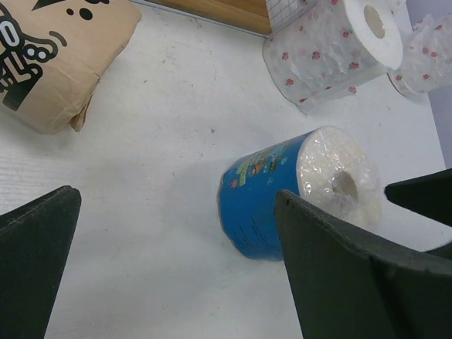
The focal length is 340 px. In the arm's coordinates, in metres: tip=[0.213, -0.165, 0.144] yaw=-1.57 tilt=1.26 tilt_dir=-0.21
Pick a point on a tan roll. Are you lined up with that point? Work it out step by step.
Tan roll: pixel (11, 42)
Going straight down, the gripper lands at: (83, 224)
Offset right in the picture ≈ -0.074 m
Offset up in the picture ≈ 0.081 m
Picture right, in the arm's axes = (cos(yaw), sin(yaw)) = (cos(-1.57), sin(-1.57)) = (0.001, -1.000)
Picture up, in the arm's axes = (-sin(yaw), cos(yaw)) = (1.000, 0.001)
Move = offset right * picture right + offset up * picture up = -0.074 * (0.001, -1.000) + 0.081 * (1.000, 0.001) = (0.081, 0.074) m
New position = tip + move = (0.213, -0.165) + (0.081, 0.074) = (0.294, -0.091) m
Length of the move = sqrt(0.081^2 + 0.074^2) = 0.110 m
Lined up (within 0.02 m)? 0.110 >= 0.02, so no
